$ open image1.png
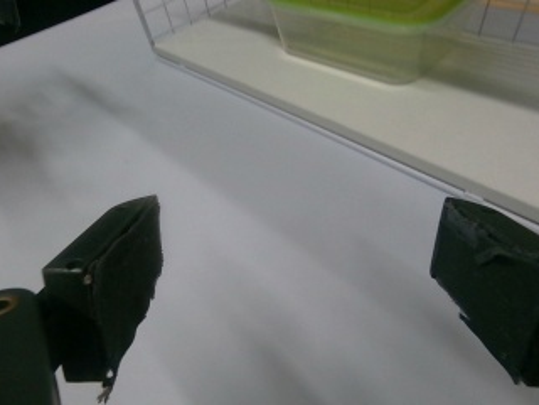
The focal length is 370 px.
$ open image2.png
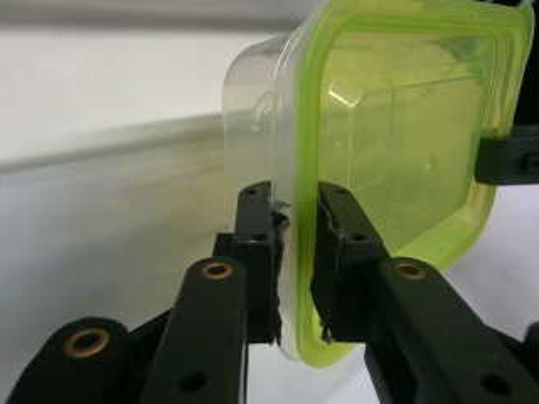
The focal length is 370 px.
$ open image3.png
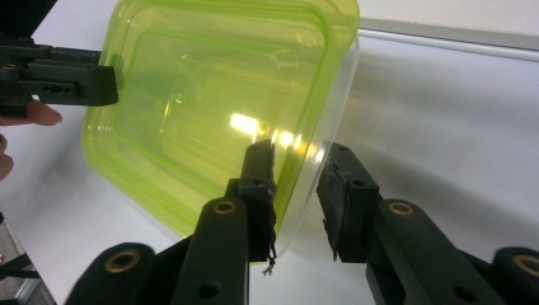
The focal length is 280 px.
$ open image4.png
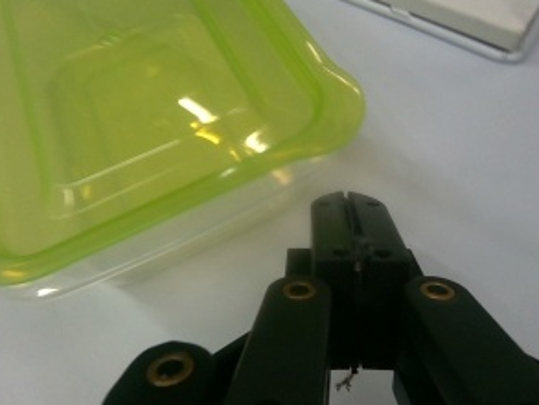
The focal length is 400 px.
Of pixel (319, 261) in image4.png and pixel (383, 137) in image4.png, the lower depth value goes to pixel (319, 261) in image4.png.
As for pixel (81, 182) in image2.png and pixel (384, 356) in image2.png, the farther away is pixel (81, 182) in image2.png.
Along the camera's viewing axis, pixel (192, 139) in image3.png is 167 mm out.
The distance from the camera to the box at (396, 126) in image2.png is 172 mm.
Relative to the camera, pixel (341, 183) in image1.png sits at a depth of 230 mm.
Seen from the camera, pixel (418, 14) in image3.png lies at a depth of 142 mm.
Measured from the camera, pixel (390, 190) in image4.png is 150 mm away.
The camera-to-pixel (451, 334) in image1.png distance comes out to 159 mm.
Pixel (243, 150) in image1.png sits 264 mm from the camera.
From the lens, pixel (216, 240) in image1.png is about 212 mm away.
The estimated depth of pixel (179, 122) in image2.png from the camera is 196 mm.
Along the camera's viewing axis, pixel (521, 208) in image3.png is 110 mm out.
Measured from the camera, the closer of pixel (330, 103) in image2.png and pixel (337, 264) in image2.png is pixel (337, 264) in image2.png.
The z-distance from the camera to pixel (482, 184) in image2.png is 194 mm.
